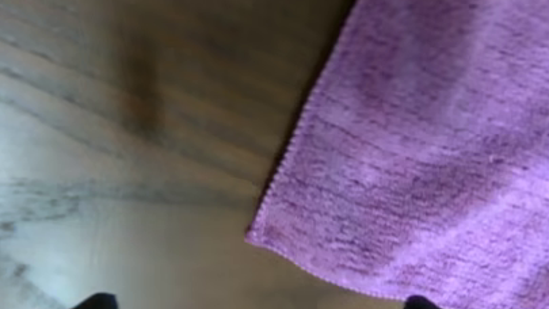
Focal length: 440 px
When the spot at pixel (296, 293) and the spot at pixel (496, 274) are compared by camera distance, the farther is the spot at pixel (496, 274).
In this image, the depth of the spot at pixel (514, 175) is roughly 18 cm.
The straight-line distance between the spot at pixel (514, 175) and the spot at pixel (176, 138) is 13 cm.
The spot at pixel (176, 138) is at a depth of 13 cm.
